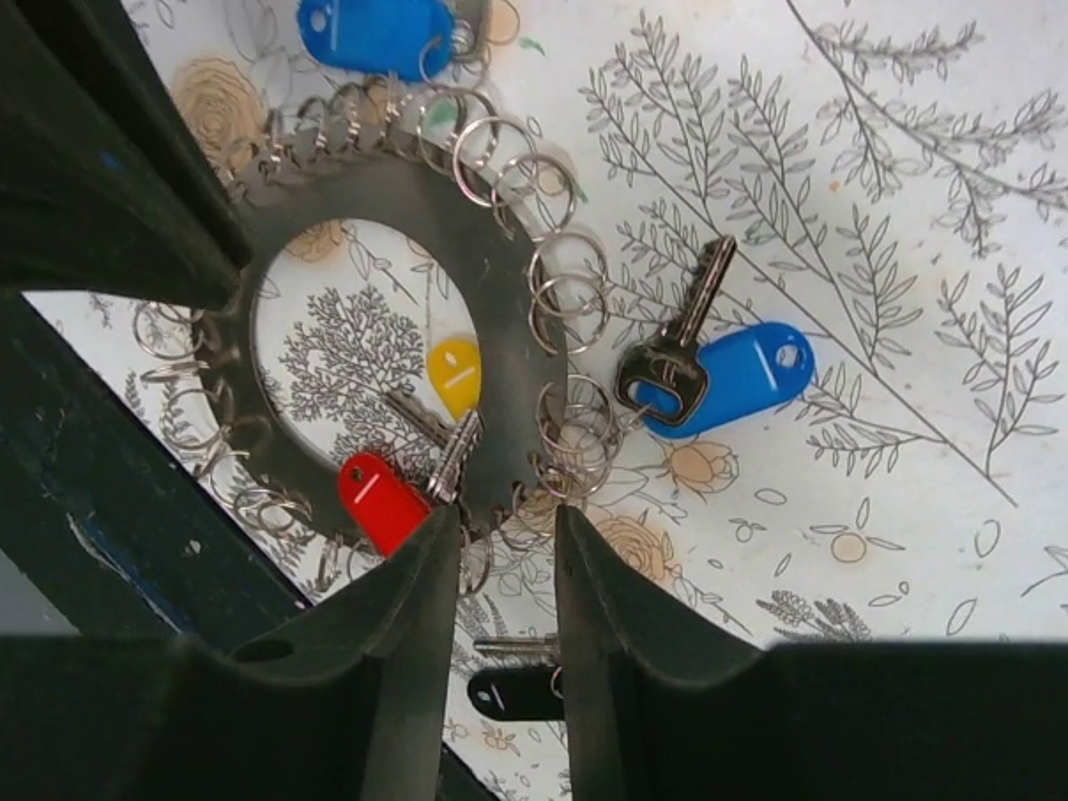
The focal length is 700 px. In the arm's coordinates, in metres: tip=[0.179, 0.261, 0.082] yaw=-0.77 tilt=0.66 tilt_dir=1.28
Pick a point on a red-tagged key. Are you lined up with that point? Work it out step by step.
Red-tagged key: pixel (388, 508)
Spot straight below the gripper: (584, 432)
Gap right in the picture ≈ -0.063 m
Gap up in the picture ≈ -0.030 m
Picture right, in the arm's axes = (cos(yaw), sin(yaw)) = (cos(-0.77), sin(-0.77)) = (0.718, -0.696)
Picture up, in the arm's axes = (-sin(yaw), cos(yaw)) = (0.696, 0.718)
Move = gap right × picture right + gap up × picture up = -0.063 × (0.718, -0.696) + (-0.030) × (0.696, 0.718) = (-0.066, 0.022) m
Goal = tip + move = (0.179, 0.261) + (-0.066, 0.022) = (0.113, 0.283) m
Length of the move = √((-0.066)² + 0.022²) = 0.070 m
Lined up (within 0.02 m)? 0.070 ≥ 0.02, so no
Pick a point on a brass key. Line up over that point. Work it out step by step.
Brass key: pixel (662, 361)
Spot straight below the gripper: (584, 432)
Gap right in the picture ≈ 0.023 m
Gap up in the picture ≈ 0.024 m
Picture right, in the arm's axes = (cos(yaw), sin(yaw)) = (cos(-0.77), sin(-0.77)) = (0.718, -0.696)
Picture up, in the arm's axes = (-sin(yaw), cos(yaw)) = (0.696, 0.718)
Move = gap right × picture right + gap up × picture up = 0.023 × (0.718, -0.696) + 0.024 × (0.696, 0.718) = (0.033, 0.001) m
Goal = tip + move = (0.179, 0.261) + (0.033, 0.001) = (0.212, 0.262) m
Length of the move = √(0.033² + 0.001²) = 0.033 m
Lined up already (within 0.02 m)? 0.033 ≥ 0.02, so no
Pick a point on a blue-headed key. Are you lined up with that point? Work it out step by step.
Blue-headed key: pixel (372, 36)
Spot straight below the gripper: (584, 432)
Gap right in the picture ≈ -0.061 m
Gap up in the picture ≈ 0.111 m
Picture right, in the arm's axes = (cos(yaw), sin(yaw)) = (cos(-0.77), sin(-0.77)) = (0.718, -0.696)
Picture up, in the arm's axes = (-sin(yaw), cos(yaw)) = (0.696, 0.718)
Move = gap right × picture right + gap up × picture up = -0.061 × (0.718, -0.696) + 0.111 × (0.696, 0.718) = (0.033, 0.122) m
Goal = tip + move = (0.179, 0.261) + (0.033, 0.122) = (0.212, 0.383) m
Length of the move = √(0.033² + 0.122²) = 0.126 m
Lined up (within 0.02 m)? 0.126 ≥ 0.02, so no
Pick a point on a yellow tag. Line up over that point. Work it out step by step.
Yellow tag: pixel (453, 361)
Spot straight below the gripper: (584, 432)
Gap right in the picture ≈ -0.042 m
Gap up in the picture ≈ 0.019 m
Picture right, in the arm's axes = (cos(yaw), sin(yaw)) = (cos(-0.77), sin(-0.77)) = (0.718, -0.696)
Picture up, in the arm's axes = (-sin(yaw), cos(yaw)) = (0.696, 0.718)
Move = gap right × picture right + gap up × picture up = -0.042 × (0.718, -0.696) + 0.019 × (0.696, 0.718) = (-0.017, 0.043) m
Goal = tip + move = (0.179, 0.261) + (-0.017, 0.043) = (0.162, 0.304) m
Length of the move = √((-0.017)² + 0.043²) = 0.046 m
Lined up already (within 0.02 m)? 0.046 ≥ 0.02, so no
